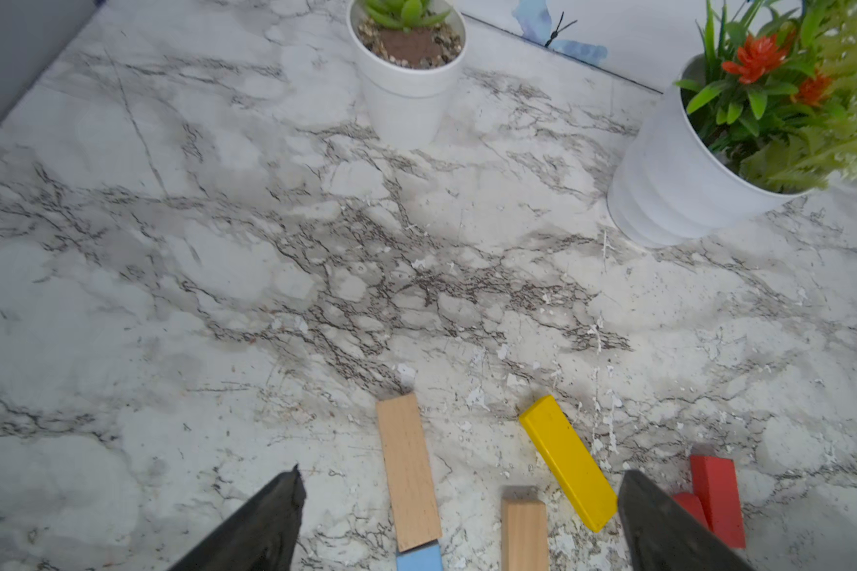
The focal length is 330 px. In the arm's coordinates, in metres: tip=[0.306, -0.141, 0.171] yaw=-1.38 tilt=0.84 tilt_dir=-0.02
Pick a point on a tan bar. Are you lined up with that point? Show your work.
Tan bar: pixel (408, 469)
Where the gripper would land if it went straight down: (406, 450)
Error right in the picture ≈ 0.003 m
Error up in the picture ≈ -0.012 m
Picture right, in the arm's axes = (cos(yaw), sin(yaw)) = (cos(-1.38), sin(-1.38)) = (0.190, -0.982)
Picture up, in the arm's axes = (-sin(yaw), cos(yaw)) = (0.982, 0.190)
Move = error right × picture right + error up × picture up = 0.003 × (0.190, -0.982) + (-0.012) × (0.982, 0.190) = (-0.011, -0.005) m
Target = tip + move = (0.306, -0.141) + (-0.011, -0.005) = (0.295, -0.146) m
Length of the move = √((-0.011)² + (-0.005)²) = 0.012 m
Lined up (within 0.02 m)? 0.012 < 0.02, so yes
